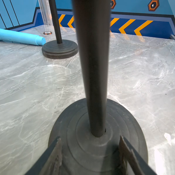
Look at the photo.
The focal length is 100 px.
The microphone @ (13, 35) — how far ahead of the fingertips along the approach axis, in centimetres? ~31.9 centimetres
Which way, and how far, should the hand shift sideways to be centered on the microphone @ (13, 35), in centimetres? Left: 27.2 centimetres
